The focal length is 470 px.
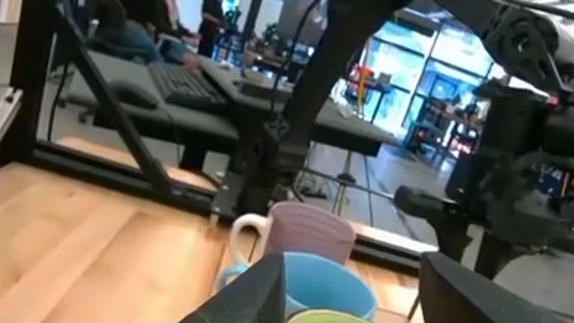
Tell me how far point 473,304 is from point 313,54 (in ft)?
2.012

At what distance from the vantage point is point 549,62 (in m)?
0.419

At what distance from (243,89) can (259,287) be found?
101.2 cm

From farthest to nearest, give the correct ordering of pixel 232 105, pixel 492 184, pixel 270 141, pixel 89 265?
pixel 232 105, pixel 270 141, pixel 89 265, pixel 492 184

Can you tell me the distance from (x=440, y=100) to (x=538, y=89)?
15.601ft

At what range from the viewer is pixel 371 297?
35.2 cm

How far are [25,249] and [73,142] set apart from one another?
1.061ft

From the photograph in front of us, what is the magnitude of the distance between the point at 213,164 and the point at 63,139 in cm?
31.9

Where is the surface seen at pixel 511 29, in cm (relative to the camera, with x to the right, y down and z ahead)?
(21.4, -12.5, 44.4)

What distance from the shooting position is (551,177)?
408mm

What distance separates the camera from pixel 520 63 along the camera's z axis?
17.02 inches

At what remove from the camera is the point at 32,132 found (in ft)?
2.323

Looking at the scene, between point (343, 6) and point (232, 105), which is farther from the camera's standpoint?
point (232, 105)

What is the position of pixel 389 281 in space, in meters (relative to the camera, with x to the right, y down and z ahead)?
(0.159, 0.186, 0.721)

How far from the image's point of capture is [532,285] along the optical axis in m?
3.129

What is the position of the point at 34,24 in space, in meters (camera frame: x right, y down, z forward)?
(-0.338, -0.183, 0.662)

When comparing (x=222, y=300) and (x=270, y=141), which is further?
(x=270, y=141)

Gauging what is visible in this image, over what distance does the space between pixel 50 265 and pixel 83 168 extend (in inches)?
9.84

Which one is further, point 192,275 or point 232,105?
point 232,105

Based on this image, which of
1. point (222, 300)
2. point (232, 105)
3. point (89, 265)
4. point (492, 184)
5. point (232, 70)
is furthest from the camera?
point (232, 70)

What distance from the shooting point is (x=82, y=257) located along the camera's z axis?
0.536 metres

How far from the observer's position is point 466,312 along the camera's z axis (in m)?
0.076

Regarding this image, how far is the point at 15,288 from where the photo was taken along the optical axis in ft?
1.486
